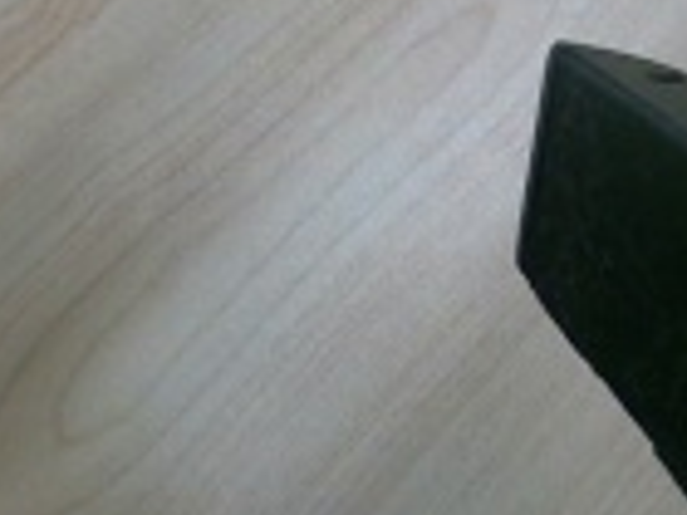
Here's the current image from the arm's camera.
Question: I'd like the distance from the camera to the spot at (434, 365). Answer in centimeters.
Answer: 18.9 cm

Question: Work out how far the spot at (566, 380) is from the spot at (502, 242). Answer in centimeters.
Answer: 2.6 cm

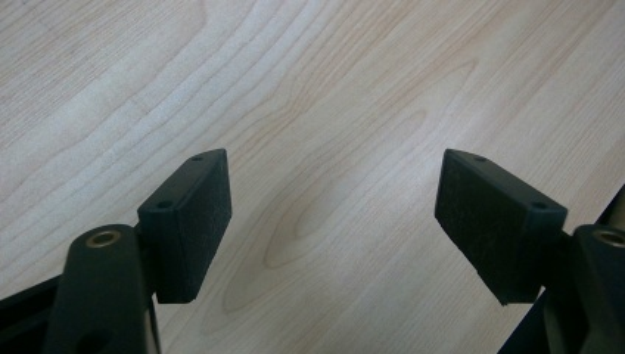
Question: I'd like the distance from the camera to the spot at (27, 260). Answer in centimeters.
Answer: 14.8 cm

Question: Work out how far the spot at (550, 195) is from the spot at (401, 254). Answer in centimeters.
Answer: 10.4 cm

